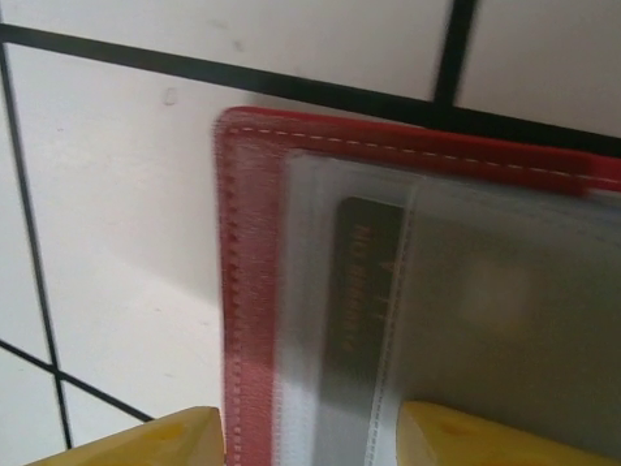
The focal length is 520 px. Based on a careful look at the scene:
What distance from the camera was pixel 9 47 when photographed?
0.372ft

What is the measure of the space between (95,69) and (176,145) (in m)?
0.024

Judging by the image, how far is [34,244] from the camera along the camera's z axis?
137 mm

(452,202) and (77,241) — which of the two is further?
(77,241)

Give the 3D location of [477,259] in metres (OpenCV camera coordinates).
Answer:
(0.024, 0.004, 0.076)

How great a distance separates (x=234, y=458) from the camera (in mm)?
120

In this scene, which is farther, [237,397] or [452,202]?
[237,397]

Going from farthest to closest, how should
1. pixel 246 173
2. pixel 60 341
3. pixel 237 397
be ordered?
pixel 60 341 → pixel 237 397 → pixel 246 173

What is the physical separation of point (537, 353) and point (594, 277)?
15mm

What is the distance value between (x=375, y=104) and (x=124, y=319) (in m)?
0.089

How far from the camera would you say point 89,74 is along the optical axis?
0.106m

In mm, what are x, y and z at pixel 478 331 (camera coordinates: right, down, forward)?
(26, 15, 80)

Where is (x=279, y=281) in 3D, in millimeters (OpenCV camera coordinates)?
(-6, 9, 96)

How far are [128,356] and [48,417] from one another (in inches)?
2.41

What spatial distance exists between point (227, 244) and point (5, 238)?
82mm

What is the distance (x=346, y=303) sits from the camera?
3.53 inches

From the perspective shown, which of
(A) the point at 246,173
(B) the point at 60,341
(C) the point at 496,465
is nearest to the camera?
(C) the point at 496,465

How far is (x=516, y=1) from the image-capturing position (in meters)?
0.069

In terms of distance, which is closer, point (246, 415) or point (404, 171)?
point (404, 171)

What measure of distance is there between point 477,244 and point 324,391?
44 mm

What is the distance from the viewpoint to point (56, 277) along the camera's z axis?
0.139 metres

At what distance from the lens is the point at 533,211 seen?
70 millimetres

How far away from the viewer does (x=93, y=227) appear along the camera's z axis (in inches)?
4.88
